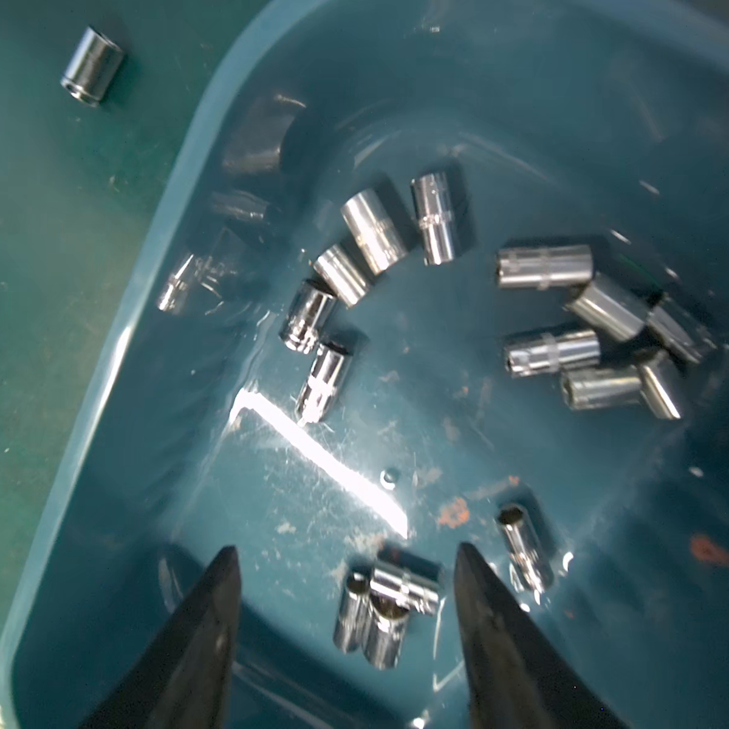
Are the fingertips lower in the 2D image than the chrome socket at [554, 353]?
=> yes
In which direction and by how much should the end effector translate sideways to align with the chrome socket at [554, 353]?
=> right by 6.8 cm
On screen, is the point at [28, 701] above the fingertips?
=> no
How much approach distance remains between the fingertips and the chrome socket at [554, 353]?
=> 5.3 cm
